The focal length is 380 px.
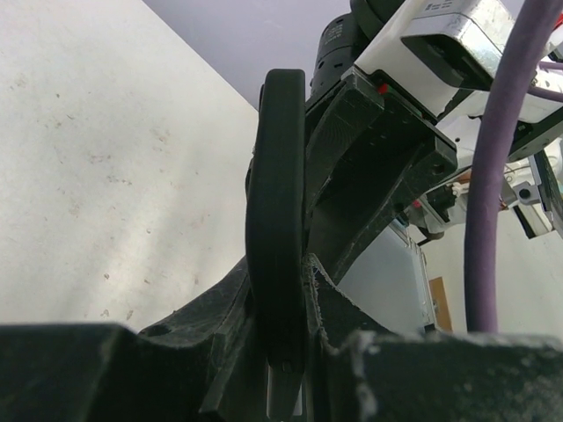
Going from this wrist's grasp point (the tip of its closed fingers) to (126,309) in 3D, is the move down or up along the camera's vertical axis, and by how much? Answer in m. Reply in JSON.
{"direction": "down", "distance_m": 0.080}

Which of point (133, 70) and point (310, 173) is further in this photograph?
point (133, 70)

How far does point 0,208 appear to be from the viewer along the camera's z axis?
344 millimetres

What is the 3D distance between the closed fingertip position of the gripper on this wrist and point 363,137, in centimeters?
10.1

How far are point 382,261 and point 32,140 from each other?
72.5 cm

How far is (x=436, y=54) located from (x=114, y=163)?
389 mm

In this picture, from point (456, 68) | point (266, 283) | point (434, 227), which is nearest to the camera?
point (266, 283)

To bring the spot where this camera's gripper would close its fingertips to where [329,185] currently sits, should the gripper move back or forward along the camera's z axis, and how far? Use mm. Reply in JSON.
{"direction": "forward", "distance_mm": 97}

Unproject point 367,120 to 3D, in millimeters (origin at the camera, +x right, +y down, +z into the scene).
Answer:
(43, -45, 188)

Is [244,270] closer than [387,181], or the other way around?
[244,270]

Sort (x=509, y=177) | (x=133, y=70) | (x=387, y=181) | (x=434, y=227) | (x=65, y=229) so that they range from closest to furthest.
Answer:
(x=387, y=181)
(x=65, y=229)
(x=133, y=70)
(x=509, y=177)
(x=434, y=227)

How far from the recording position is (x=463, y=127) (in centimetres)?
49.3

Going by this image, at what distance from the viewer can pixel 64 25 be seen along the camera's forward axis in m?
0.503

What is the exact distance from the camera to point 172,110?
0.585m

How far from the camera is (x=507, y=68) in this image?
9.1 cm

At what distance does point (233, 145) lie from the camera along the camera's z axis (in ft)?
2.160

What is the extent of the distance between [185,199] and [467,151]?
1.256 feet

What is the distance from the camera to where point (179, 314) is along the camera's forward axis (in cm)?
8.7

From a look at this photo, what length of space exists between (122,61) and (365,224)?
48.9 cm

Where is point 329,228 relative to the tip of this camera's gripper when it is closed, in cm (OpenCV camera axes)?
(2.9, -0.8, 8.9)

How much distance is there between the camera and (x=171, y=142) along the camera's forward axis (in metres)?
0.548

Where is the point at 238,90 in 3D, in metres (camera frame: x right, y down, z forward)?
(-0.088, -0.250, 0.801)

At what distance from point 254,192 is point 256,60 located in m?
0.732

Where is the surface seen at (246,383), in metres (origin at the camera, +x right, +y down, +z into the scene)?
(-0.007, 0.037, 0.082)

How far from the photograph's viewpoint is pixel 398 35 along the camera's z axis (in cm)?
18.5

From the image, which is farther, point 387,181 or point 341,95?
point 387,181
